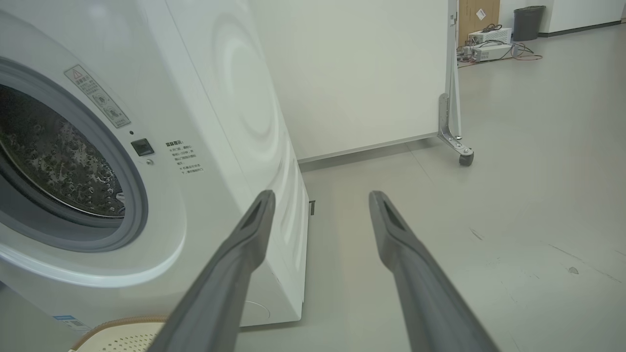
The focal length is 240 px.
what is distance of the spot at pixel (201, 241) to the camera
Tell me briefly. Looks like 36.8 cm.
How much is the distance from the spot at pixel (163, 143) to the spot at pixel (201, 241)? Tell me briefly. About 16.0 cm.
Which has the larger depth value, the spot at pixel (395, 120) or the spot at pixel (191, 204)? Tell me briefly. The spot at pixel (395, 120) is the more distant one.
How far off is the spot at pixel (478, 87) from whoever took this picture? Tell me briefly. Its depth is about 158.2 cm.
